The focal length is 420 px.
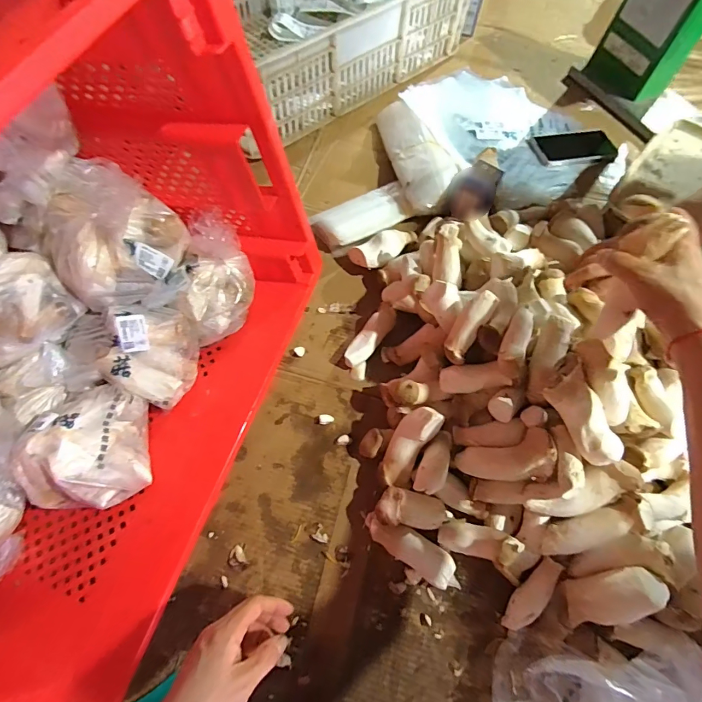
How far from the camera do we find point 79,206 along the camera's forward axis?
454 mm

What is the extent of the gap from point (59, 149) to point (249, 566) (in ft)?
1.67

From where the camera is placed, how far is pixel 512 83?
900 millimetres

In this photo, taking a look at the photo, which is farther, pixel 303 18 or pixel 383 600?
pixel 303 18

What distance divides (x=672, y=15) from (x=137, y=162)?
927 millimetres

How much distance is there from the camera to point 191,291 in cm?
53.9

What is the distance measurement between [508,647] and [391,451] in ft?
0.80

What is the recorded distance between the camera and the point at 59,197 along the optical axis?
0.45 m

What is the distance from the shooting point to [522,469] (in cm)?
46.3

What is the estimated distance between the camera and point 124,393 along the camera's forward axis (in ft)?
1.64

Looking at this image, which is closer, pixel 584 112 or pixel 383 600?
pixel 383 600

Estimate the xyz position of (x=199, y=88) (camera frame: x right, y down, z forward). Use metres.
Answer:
(-0.155, -0.268, 0.427)

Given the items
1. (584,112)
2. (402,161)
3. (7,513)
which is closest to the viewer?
(7,513)

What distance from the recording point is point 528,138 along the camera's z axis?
0.80m

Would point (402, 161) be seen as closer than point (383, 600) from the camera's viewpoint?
No

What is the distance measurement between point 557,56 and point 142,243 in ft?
3.32

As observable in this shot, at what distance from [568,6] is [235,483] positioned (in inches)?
52.19

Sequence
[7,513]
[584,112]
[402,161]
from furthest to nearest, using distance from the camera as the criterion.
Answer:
1. [584,112]
2. [402,161]
3. [7,513]

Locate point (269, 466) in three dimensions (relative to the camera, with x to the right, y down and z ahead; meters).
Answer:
(-0.108, 0.154, 0.556)

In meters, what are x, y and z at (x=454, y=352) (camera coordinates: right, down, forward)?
(0.125, 0.002, 0.504)

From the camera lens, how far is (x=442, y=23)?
83.8 cm

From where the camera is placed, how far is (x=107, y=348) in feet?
1.66

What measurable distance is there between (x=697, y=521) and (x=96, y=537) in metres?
0.61
